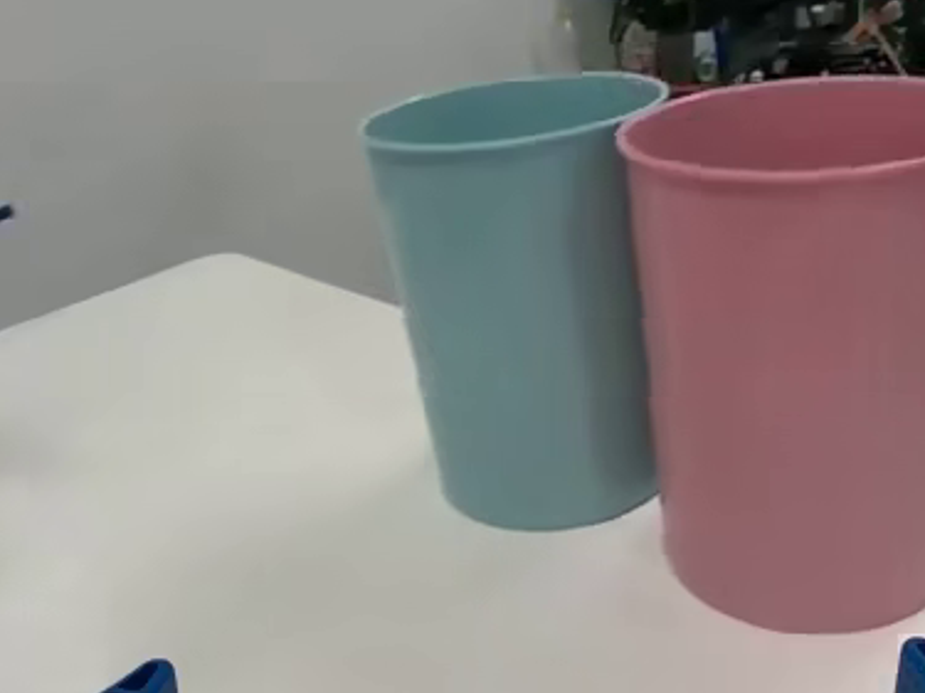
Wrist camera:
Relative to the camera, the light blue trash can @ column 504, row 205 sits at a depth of 45.2cm.
